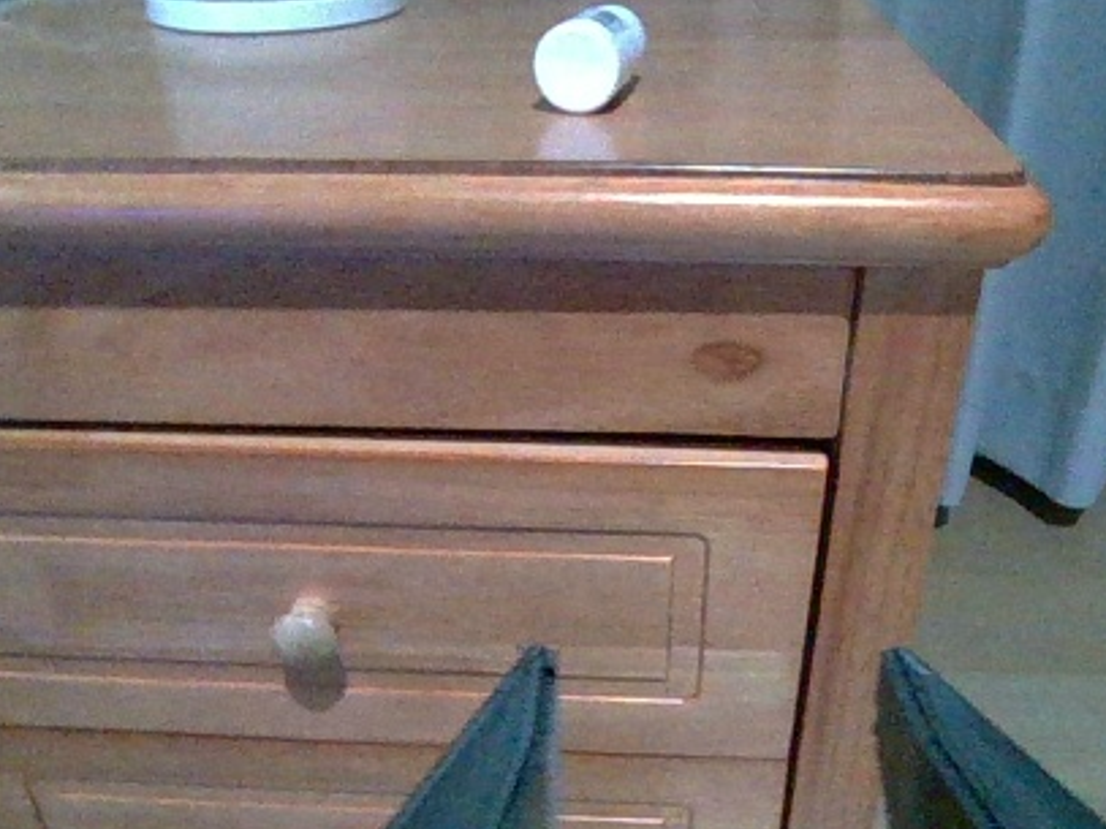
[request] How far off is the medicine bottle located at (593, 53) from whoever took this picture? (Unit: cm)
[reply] Close to 35.8 centimeters.
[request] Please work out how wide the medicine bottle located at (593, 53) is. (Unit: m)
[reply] My estimate is 0.030 meters.
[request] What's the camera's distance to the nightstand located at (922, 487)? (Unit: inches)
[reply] Roughly 14.6 inches.
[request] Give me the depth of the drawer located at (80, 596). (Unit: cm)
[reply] Roughly 41.3 centimeters from the viewpoint.
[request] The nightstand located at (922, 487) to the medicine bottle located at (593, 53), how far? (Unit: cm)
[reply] Roughly 18.4 centimeters.
